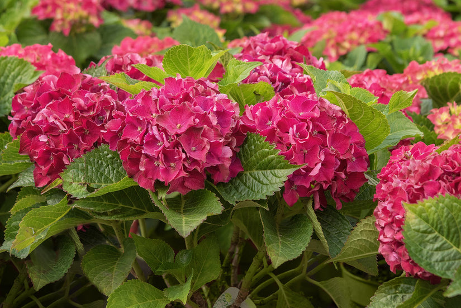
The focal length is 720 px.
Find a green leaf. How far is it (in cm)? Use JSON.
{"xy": [257, 171], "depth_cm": 79.8}
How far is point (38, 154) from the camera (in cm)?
84.9
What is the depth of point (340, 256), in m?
0.830
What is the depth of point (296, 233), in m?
0.815
